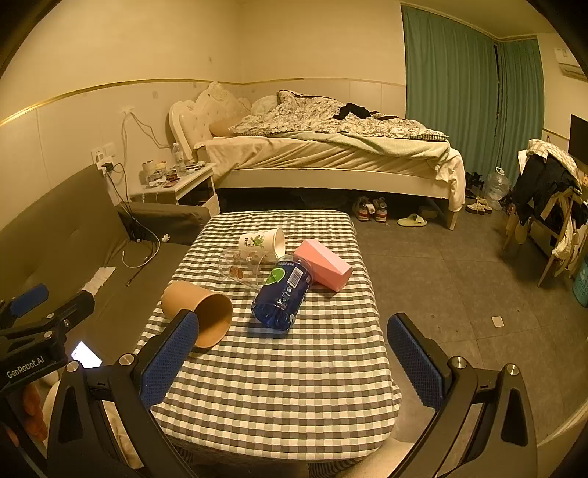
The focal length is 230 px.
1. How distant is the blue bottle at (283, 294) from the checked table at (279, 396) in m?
0.14 metres
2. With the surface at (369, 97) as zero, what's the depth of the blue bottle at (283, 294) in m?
-1.92 metres
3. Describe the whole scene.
Several containers, including a blue bottle, a pink box and cups, sit on a table with a black and white checked cloth, with dark gripper fingers in the foreground. A sofa is on the left, and a bed with rumpled bedding stands against the far wall. Green curtains hang in the back corner, and a chair piled with clothes is on the right.
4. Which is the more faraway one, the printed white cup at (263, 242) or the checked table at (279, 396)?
the printed white cup
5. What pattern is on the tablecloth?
Black and white checks
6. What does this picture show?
A robot gripper's view of a bedroom, with a few containers lying on a cloth-covered table in front of a sofa and a bed.
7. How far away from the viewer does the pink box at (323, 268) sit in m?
0.37 metres
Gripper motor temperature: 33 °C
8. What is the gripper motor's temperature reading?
33 °C
